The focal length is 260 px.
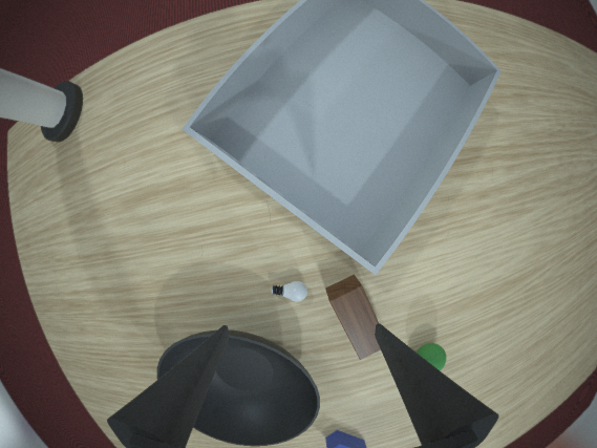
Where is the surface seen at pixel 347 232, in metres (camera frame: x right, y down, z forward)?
(0.051, 0.009, 0.259)

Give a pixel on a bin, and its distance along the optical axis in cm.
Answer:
(350, 109), 24.4 cm

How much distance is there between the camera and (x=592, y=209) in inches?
10.41

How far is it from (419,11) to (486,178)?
0.710 ft

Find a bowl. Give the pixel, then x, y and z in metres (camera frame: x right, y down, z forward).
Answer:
(251, 390), at (-0.062, 0.218, 0.282)

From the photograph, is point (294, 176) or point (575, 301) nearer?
point (294, 176)

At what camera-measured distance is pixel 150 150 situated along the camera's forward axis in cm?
24.9

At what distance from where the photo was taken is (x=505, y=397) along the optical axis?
307mm

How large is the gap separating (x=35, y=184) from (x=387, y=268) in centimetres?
53.0

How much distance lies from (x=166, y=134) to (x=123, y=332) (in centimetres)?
26.9

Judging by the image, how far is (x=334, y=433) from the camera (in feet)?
0.968

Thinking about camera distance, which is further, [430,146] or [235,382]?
[235,382]

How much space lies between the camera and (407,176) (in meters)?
0.253

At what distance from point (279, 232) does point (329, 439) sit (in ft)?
1.072

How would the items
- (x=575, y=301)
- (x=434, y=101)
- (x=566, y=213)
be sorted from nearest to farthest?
1. (x=434, y=101)
2. (x=566, y=213)
3. (x=575, y=301)

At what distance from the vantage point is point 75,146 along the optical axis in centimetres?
24.5

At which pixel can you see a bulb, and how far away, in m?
(291, 291), 0.249 m

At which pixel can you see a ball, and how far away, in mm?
(433,355), 247 mm

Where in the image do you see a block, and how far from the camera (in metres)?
(355, 315), 0.236 metres

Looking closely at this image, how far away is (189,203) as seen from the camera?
257 mm

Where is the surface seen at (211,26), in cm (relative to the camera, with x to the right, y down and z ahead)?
(-10.7, -23.6, 23.1)

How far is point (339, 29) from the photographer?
23.1 cm
